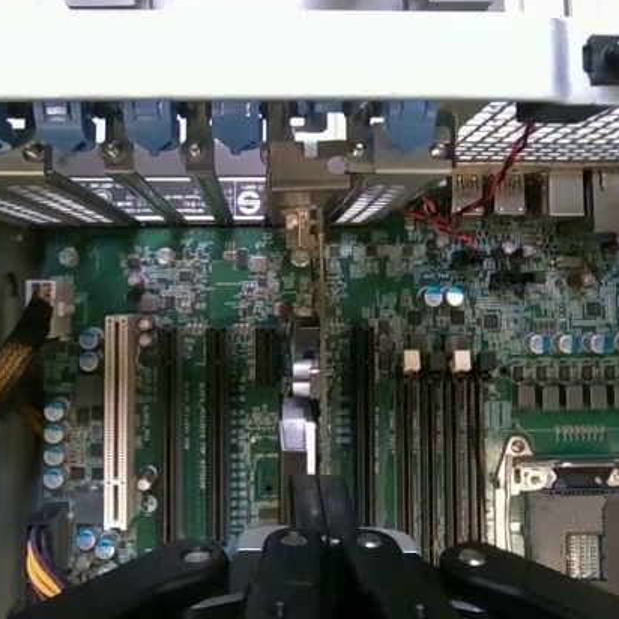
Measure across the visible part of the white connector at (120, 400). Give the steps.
Actual size: about 8.7 cm
Opposite edges: (119, 529), (121, 314)
Apparent size = sqrt((121 - 119)^2 + (529 - 314)^2) = 215 px
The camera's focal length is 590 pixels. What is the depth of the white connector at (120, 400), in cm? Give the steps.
Distance = focal length * actual size / apparent size = 590 * 8.7 / 215 = 23.9 cm
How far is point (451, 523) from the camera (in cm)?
25.0
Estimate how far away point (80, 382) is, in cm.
25.0
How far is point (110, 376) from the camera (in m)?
0.243
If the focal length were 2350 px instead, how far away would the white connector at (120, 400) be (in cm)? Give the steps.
Distance = focal length * actual size / apparent size = 2350 * 8.7 / 215 = 95.1 cm
